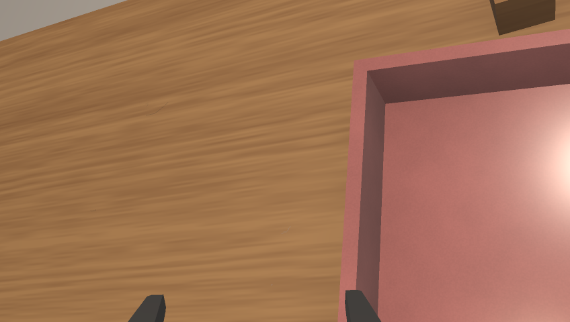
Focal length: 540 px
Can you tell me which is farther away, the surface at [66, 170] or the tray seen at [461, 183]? Probably the surface at [66, 170].
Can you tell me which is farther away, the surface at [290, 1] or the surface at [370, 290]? Probably the surface at [290, 1].
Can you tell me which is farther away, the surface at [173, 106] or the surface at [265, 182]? Probably the surface at [173, 106].
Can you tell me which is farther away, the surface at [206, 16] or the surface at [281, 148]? Probably the surface at [206, 16].
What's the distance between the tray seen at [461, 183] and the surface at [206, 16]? Somewhere around 20.8 centimetres.
